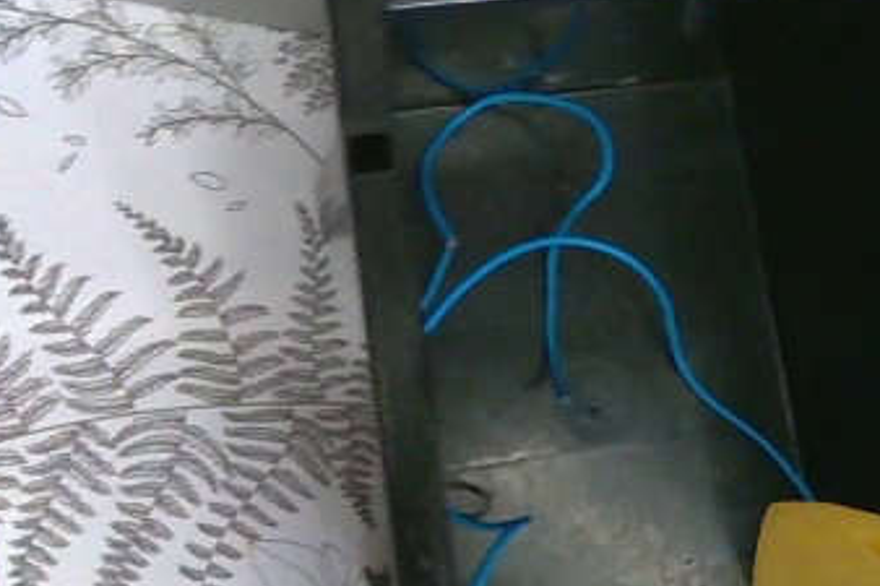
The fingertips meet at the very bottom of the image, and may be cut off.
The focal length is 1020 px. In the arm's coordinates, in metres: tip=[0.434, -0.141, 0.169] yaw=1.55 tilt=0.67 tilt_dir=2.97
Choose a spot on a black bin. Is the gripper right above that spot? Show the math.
Black bin: pixel (784, 79)
Spot straight below the gripper: (295, 469)
Offset right in the image ≈ 0.111 m
Offset up in the image ≈ 0.086 m
Image right, in the arm's axes = (cos(yaw), sin(yaw)) = (cos(1.55), sin(1.55)) = (0.021, 1.000)
Image up, in the arm's axes = (-sin(yaw), cos(yaw)) = (-1.000, 0.021)
Move = offset right × image right + offset up × image up = 0.111 × (0.021, 1.000) + 0.086 × (-1.000, 0.021) = (-0.084, 0.113) m
Target = tip + move = (0.434, -0.141) + (-0.084, 0.113) = (0.350, -0.028) m
Length of the move = √((-0.084)² + 0.113²) = 0.141 m
Lined up (within 0.02 m)? 0.141 ≥ 0.02, so no
